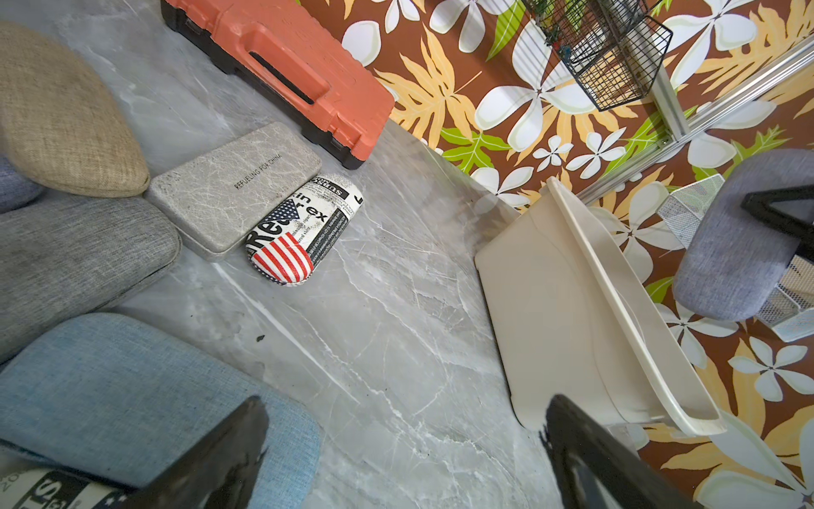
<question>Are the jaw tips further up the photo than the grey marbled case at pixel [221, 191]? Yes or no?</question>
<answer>no</answer>
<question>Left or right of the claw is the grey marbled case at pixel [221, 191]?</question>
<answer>left</answer>
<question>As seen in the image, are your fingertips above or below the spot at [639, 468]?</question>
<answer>above</answer>
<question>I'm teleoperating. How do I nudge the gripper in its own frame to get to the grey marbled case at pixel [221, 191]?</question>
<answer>left by 15.1 cm / up by 2.3 cm / forward by 16.8 cm</answer>
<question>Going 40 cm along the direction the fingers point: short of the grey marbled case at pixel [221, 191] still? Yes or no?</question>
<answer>no</answer>
